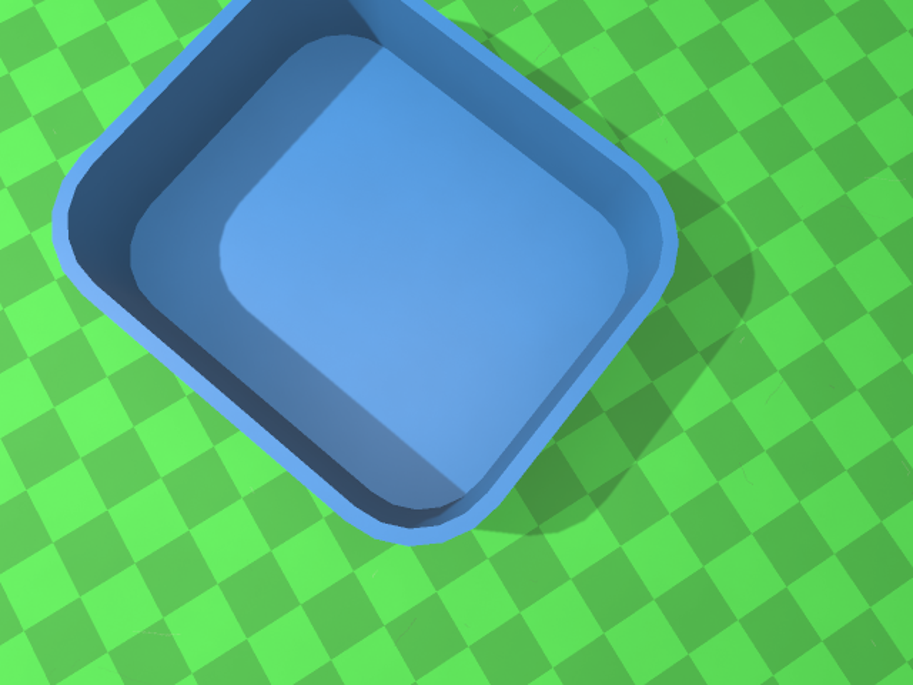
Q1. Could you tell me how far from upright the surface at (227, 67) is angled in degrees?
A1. Approx. 0°

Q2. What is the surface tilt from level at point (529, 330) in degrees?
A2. Approx. 0°

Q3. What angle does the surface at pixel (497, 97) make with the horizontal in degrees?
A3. Approx. 90°

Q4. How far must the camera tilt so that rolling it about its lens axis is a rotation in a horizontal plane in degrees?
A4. Approx. 8°

